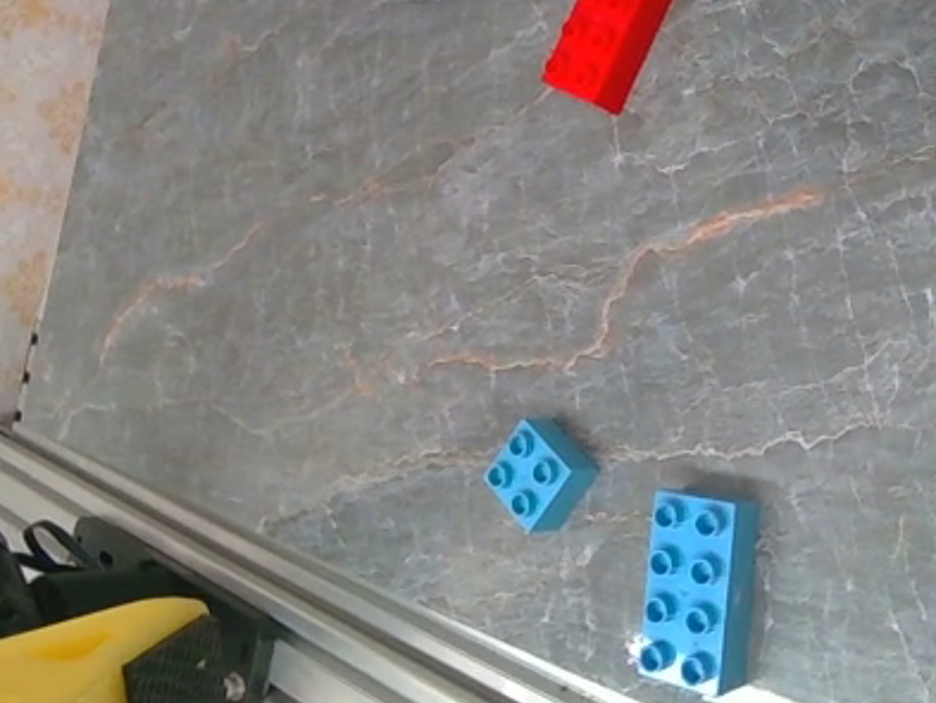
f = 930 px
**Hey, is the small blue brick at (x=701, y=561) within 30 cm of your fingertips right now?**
yes

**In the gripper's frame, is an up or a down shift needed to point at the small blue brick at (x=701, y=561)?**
down

